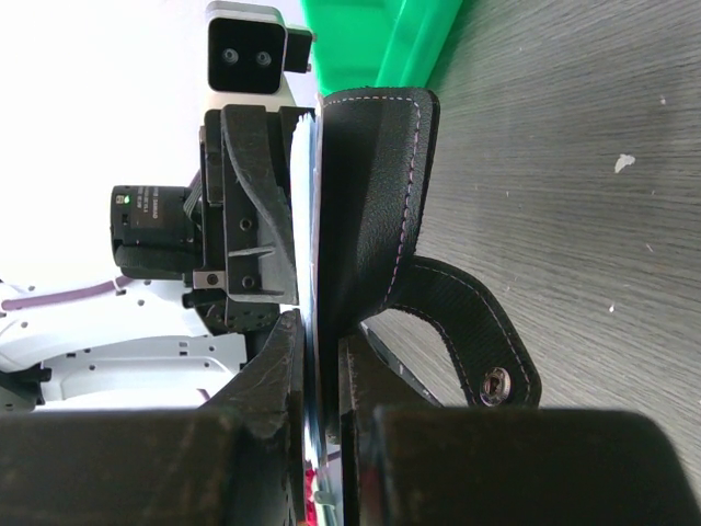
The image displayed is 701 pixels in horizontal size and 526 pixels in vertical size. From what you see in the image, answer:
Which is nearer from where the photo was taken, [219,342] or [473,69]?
[473,69]

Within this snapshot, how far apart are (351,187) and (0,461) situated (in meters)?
0.089

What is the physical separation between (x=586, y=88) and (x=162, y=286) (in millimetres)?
314

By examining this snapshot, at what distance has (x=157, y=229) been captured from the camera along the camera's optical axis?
1.000ft

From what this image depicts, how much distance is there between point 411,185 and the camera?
0.362ft

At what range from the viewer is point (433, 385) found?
1.298ft

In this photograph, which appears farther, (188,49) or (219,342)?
(188,49)

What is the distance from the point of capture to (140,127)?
0.729 metres

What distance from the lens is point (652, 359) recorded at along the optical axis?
0.192m

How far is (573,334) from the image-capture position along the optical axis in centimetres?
23.5

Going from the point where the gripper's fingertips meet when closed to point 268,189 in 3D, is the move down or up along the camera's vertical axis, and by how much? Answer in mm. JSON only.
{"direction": "up", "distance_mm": 54}

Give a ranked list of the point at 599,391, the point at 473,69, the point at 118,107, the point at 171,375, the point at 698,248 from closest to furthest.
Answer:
the point at 698,248, the point at 599,391, the point at 473,69, the point at 171,375, the point at 118,107

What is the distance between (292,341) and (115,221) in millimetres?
235

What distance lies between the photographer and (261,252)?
22.6cm

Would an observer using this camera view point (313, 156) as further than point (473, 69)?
No

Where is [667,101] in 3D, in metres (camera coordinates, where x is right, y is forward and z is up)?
(0.118, 0.179, 0.060)

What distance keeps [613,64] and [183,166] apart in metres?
0.677

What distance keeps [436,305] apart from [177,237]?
0.230 m

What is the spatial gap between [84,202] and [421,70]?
60.9 cm

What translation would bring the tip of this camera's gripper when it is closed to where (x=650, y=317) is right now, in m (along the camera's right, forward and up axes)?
(0.128, 0.043, -0.002)

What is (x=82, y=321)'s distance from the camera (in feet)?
1.214

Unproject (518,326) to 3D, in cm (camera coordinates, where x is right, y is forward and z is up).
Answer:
(9.7, 27.7, -3.7)

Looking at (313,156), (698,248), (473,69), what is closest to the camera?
(313,156)

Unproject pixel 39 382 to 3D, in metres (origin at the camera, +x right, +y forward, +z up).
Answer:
(-0.283, 0.418, -0.110)

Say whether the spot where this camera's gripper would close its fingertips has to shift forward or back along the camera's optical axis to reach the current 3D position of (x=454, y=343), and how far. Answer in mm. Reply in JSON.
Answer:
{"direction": "back", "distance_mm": 24}

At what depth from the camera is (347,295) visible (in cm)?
11.5

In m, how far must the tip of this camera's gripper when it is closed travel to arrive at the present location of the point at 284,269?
0.059
